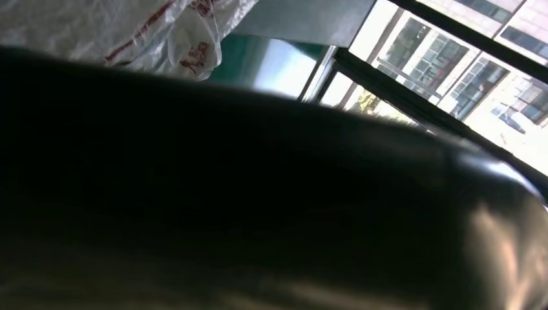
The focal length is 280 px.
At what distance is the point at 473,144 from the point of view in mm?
2267

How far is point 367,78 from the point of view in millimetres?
2484

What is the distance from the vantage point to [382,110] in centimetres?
251.0

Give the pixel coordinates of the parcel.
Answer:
(136, 29)

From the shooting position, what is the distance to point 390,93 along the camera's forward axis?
2434 mm
